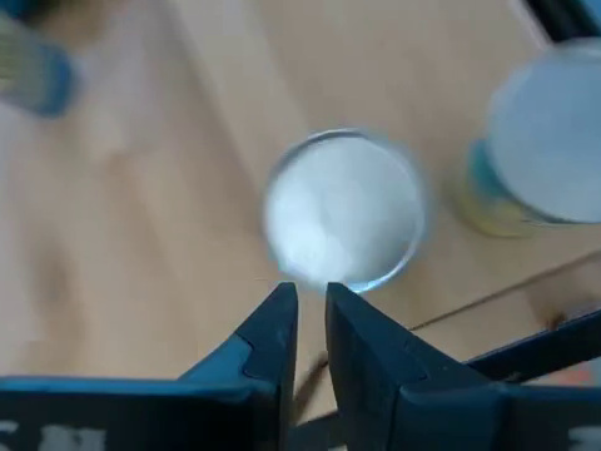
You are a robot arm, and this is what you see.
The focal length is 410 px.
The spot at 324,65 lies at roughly 11.0 inches from the camera.
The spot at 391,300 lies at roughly 10.0 inches from the camera.
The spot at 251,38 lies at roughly 11.5 inches from the camera.
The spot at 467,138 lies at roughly 10.1 inches from the camera.
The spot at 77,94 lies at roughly 14.6 inches from the camera.
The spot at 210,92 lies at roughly 11.6 inches from the camera.
